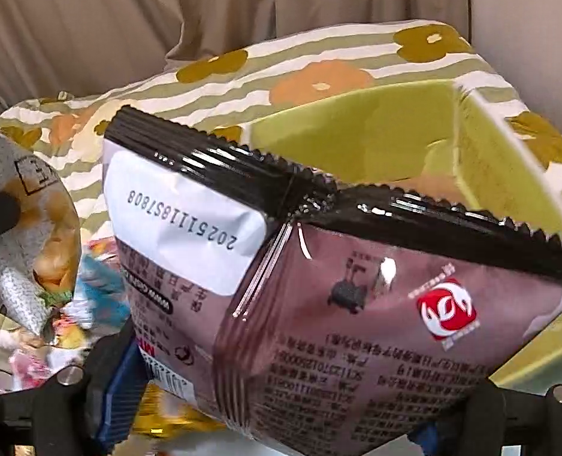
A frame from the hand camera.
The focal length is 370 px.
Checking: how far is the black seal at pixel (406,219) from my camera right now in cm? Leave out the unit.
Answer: 5.9
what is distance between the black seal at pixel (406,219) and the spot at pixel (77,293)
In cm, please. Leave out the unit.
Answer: 32.7
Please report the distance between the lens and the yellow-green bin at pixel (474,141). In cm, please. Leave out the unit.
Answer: 36.2
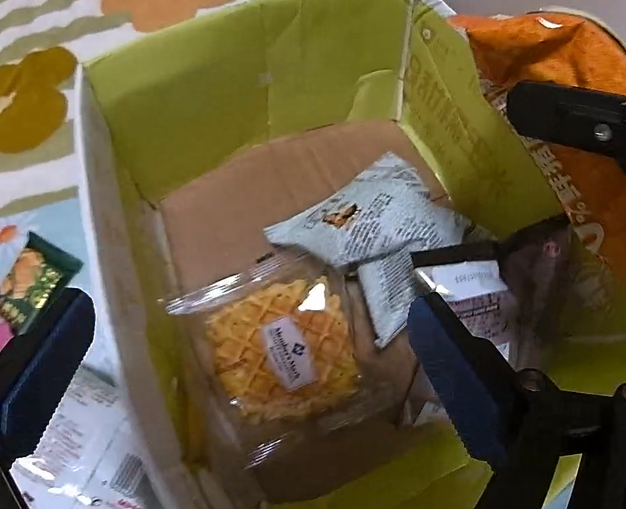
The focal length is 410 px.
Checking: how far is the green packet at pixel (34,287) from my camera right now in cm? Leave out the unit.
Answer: 25.3
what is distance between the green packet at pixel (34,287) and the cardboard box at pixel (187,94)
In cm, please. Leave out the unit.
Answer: 18.3
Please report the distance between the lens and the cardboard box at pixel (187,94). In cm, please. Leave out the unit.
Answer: 24.5
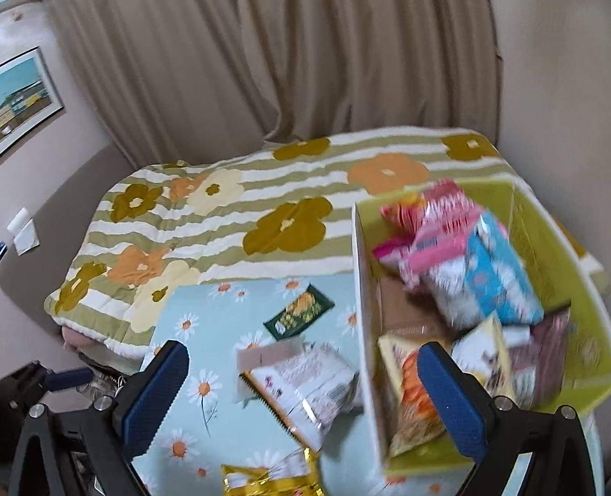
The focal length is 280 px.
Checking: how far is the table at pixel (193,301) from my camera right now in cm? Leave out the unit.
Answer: 47.6
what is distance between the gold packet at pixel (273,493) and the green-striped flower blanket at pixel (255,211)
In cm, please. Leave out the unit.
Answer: 87.1
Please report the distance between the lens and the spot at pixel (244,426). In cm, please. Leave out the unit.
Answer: 29.4
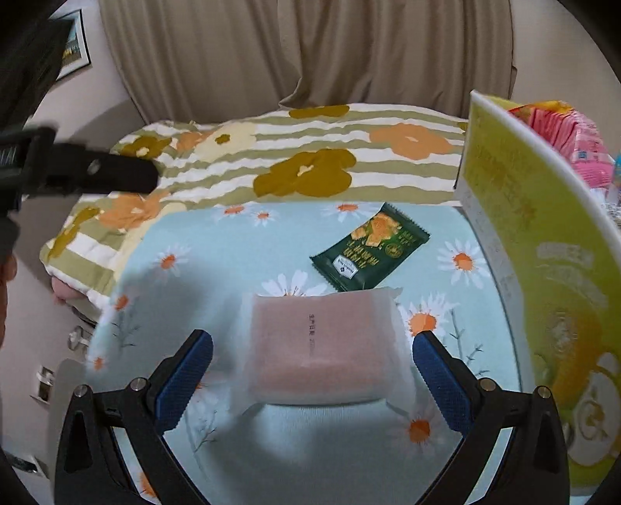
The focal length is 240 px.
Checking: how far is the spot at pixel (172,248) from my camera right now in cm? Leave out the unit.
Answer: 23.5
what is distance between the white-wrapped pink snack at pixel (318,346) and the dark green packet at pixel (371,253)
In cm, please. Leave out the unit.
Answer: 9.6
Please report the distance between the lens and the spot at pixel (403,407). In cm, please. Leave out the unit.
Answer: 12.3
